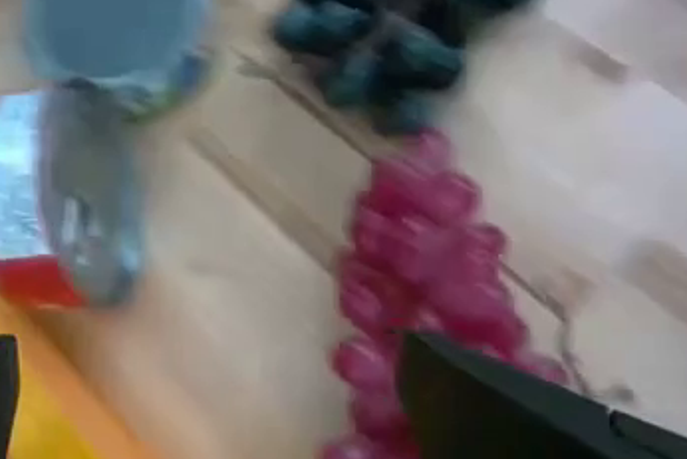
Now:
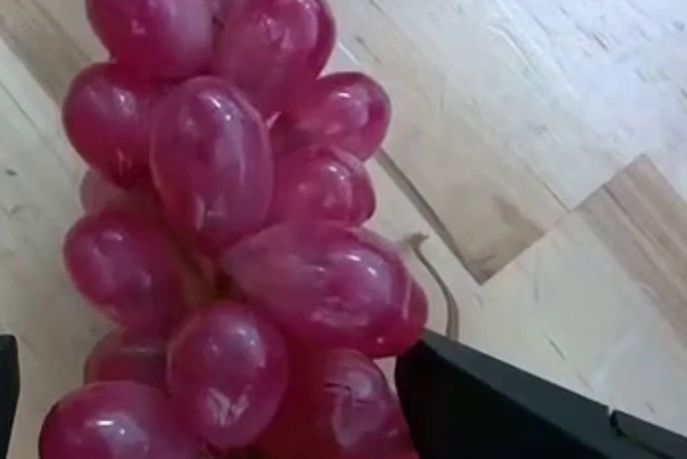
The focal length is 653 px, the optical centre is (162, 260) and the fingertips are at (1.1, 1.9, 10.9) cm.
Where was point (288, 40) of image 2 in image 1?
[451, 204]
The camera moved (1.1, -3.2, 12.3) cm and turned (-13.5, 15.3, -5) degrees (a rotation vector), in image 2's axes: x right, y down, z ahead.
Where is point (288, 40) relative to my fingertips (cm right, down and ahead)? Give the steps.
In image 1: (451, 204)
Lens distortion: too large to triangulate
Depth by eye: about 9.8 cm
Right of the camera = (x - centre x) * depth / focal length = (288 - 162) * 9.8 / 653 = 1.9 cm
Down from the camera = (y - centre y) * depth / focal length = (40 - 260) * 9.8 / 653 = -3.3 cm
Offset = (right, down, depth) - fingertips = (1.9, -3.3, 9.8) - (1.1, 1.9, 10.9) = (0.8, -5.2, -1.1) cm
Would closing now pinch that exact spot? no
